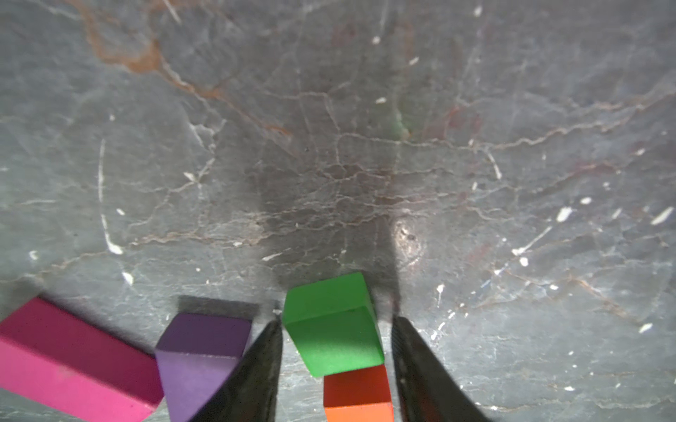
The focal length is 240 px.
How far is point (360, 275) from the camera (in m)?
0.08
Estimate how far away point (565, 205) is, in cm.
7.8
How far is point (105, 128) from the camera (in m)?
0.06
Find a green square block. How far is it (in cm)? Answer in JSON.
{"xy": [329, 323], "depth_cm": 7.6}
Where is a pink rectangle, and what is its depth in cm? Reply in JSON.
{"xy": [69, 366], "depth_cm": 8.4}
